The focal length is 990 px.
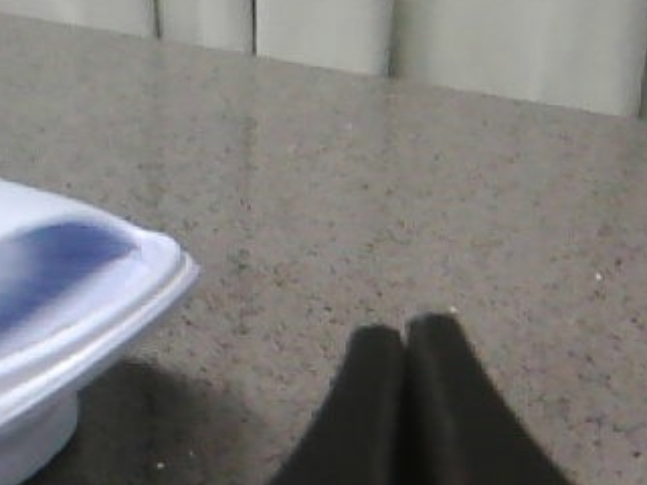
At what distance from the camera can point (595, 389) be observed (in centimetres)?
37.9

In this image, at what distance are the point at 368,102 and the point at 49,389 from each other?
0.409 m

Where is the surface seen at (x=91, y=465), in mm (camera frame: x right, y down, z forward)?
(-74, 71, 339)

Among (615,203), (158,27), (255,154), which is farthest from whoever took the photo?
(158,27)

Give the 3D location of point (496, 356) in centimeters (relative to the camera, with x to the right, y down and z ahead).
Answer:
(6.8, 4.5, 39.4)

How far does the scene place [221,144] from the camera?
1.828 feet

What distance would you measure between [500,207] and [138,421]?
0.227 m

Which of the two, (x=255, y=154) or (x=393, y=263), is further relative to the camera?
(x=255, y=154)

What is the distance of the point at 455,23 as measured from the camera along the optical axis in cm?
65.4

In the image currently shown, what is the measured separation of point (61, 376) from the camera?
0.240 meters

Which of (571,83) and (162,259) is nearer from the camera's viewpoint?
(162,259)

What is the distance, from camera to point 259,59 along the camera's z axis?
0.680 m

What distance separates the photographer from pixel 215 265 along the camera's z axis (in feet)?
1.466

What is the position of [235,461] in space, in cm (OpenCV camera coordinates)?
(-2.8, 7.1, 34.2)

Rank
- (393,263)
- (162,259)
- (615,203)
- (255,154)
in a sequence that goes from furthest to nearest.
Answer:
1. (255,154)
2. (615,203)
3. (393,263)
4. (162,259)

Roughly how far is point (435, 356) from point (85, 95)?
0.538 m

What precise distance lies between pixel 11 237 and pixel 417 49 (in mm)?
438

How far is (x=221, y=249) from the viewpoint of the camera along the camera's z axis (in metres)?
0.459

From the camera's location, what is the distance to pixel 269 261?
450mm

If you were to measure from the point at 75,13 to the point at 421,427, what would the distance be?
686mm

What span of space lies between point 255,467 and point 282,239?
5.88 inches

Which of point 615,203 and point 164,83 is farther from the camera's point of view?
point 164,83

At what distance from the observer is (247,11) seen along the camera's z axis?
68.0 centimetres
